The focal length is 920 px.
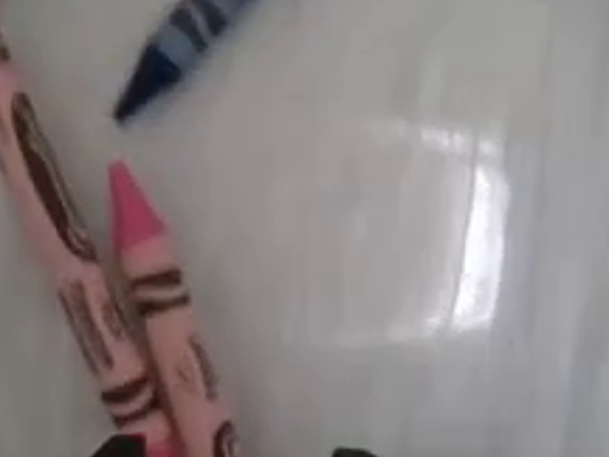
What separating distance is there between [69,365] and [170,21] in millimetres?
57

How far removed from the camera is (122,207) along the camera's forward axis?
5.63 inches

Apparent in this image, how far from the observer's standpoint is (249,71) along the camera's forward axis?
154 millimetres

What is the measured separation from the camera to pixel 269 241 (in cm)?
15.1

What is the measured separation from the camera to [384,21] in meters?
0.16

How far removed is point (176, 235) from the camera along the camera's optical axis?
0.15 meters

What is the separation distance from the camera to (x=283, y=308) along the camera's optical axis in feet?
0.49

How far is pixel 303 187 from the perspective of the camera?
153 millimetres

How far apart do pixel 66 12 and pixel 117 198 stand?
3.2cm

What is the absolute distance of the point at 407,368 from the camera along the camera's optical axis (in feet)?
0.50

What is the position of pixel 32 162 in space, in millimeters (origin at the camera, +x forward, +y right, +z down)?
(139, -42, -10)

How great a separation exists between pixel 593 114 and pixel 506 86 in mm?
15

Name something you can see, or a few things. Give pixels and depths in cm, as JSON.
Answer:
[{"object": "pink crayon", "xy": [204, 435], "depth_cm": 13.9}]

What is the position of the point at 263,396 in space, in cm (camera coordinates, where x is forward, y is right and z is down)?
(14.6, -0.7, 2.7)

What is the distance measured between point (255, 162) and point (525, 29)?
5.1cm
